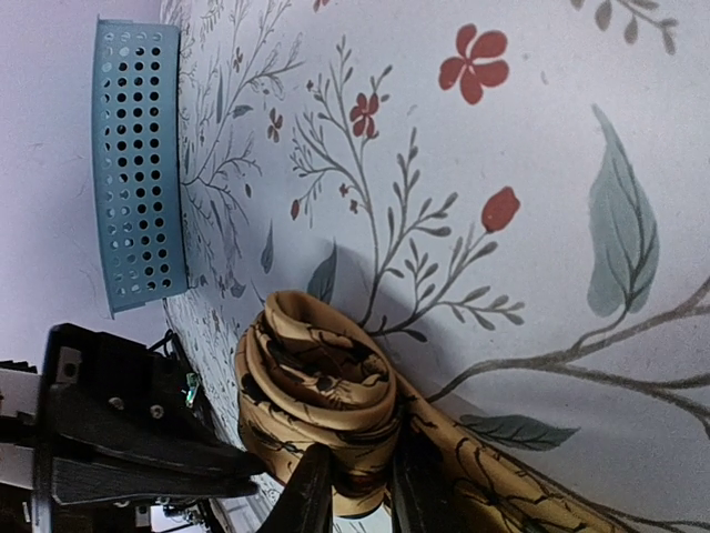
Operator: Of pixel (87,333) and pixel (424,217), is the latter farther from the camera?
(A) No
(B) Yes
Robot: A
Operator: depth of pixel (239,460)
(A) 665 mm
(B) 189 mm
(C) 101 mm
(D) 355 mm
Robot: C
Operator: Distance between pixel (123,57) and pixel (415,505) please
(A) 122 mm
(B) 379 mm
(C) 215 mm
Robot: B
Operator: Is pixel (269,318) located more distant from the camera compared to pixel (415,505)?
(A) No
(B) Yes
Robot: B
